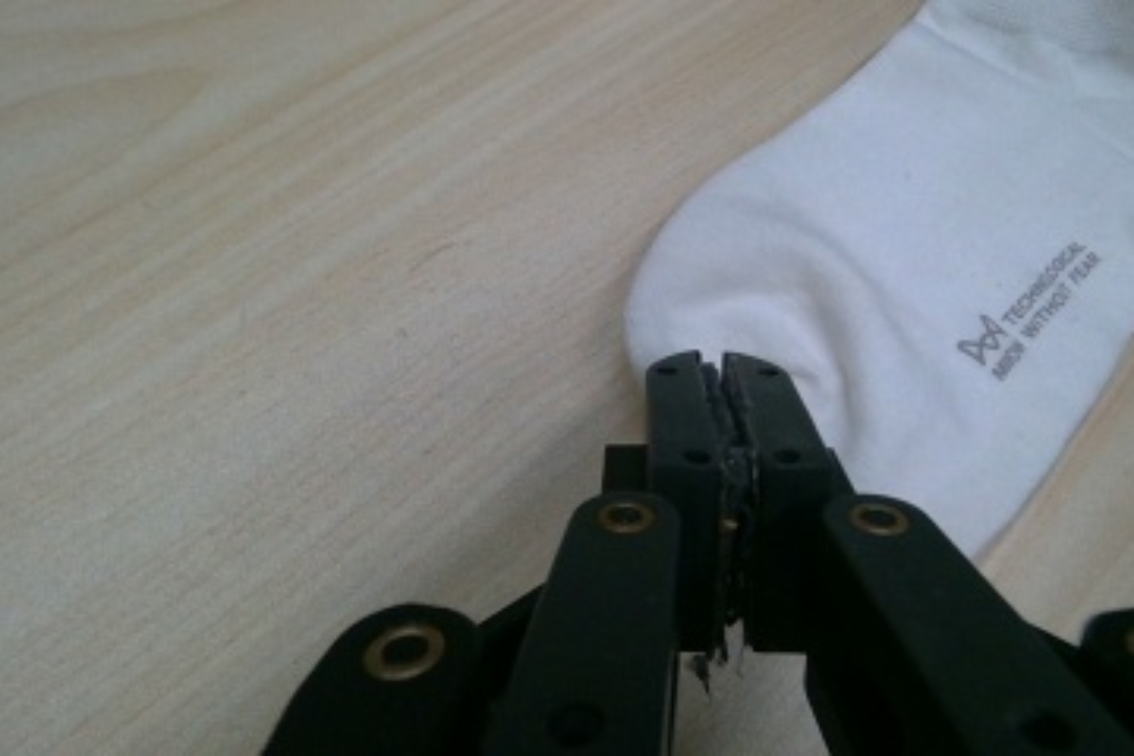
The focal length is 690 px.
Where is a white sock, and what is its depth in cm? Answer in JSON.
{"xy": [930, 253], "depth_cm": 13.8}
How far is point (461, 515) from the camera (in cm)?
10.7
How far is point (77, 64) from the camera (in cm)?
12.8
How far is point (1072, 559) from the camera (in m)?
0.121
